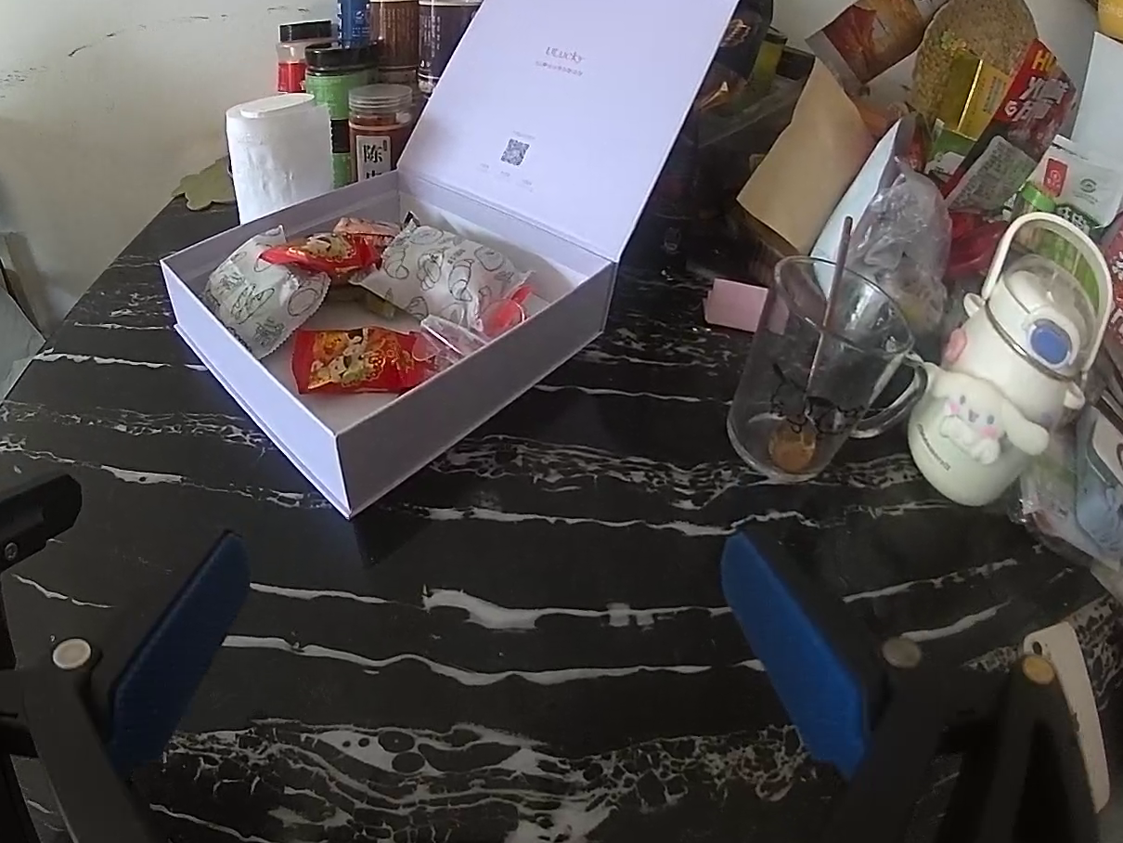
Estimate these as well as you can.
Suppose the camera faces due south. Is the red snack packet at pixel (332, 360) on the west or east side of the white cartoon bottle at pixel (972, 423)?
east
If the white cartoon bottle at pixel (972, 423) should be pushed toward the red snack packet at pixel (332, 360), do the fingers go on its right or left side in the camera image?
right
